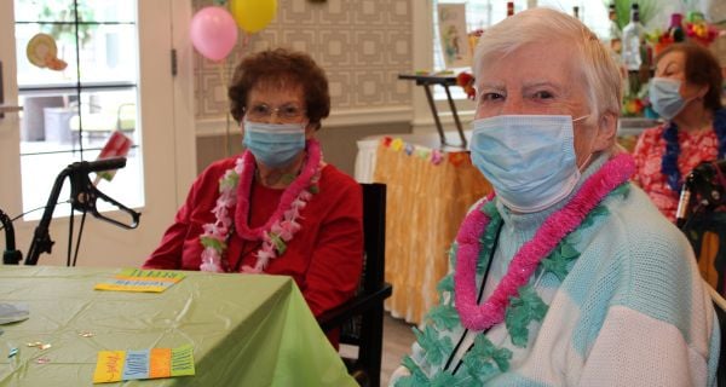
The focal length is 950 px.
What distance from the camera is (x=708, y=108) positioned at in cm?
379

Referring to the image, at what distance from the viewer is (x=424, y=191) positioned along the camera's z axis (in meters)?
3.98

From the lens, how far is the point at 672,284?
1333 millimetres

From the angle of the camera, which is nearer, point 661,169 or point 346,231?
point 346,231

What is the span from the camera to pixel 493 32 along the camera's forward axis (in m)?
1.56

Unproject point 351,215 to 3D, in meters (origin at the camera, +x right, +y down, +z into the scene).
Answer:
(-0.03, 0.05, 2.30)

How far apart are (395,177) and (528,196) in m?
2.67

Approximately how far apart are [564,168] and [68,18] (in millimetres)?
3043

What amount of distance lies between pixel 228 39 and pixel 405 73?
4.53 ft

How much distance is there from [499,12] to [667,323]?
15.5 ft

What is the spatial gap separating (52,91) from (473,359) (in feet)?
9.82

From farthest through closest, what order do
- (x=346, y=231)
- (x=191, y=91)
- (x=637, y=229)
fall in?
(x=191, y=91) > (x=346, y=231) > (x=637, y=229)

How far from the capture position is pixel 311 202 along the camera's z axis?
7.70ft

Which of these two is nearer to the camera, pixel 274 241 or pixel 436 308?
pixel 436 308

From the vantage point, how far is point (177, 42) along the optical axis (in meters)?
4.32

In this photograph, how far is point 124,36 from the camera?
419 centimetres

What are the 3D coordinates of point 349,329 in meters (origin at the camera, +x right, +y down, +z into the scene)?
(-0.04, 0.34, 2.39)

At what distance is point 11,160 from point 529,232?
9.49ft

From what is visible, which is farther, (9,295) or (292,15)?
(292,15)

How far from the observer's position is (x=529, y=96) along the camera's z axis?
1.54 meters

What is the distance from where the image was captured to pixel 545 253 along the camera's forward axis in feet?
4.97

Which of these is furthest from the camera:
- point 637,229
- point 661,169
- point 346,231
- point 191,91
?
point 191,91

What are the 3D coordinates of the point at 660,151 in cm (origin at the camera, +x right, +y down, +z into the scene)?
(119, -17, 378)
